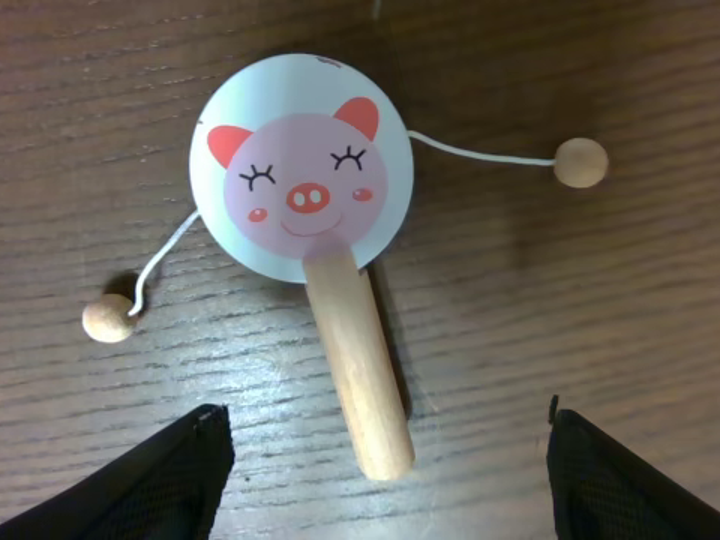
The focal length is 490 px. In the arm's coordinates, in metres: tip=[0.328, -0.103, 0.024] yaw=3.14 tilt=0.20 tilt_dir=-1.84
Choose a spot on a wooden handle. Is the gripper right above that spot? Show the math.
Wooden handle: at (339, 290)
Where the gripper would land: (378, 392)
Gap right in the image ≈ -0.008 m
Gap up in the image ≈ 0.025 m
Image right, in the arm's axes = (cos(yaw), sin(yaw)) = (cos(3.14), sin(3.14)) = (-1.000, 0.002)
Image up, in the arm's axes = (-sin(yaw), cos(yaw)) = (-0.002, -1.000)
Move = gap right · image right + gap up · image up = -0.008 · (-1.000, 0.002) + 0.025 · (-0.002, -1.000) = (0.008, -0.025) m
Goal = tip + move = (0.328, -0.103) + (0.008, -0.025) = (0.336, -0.128) m
Length of the move = √(0.008² + (-0.025)²) = 0.026 m
Lined up (within 0.02 m)? 0.026 ≥ 0.02, so no
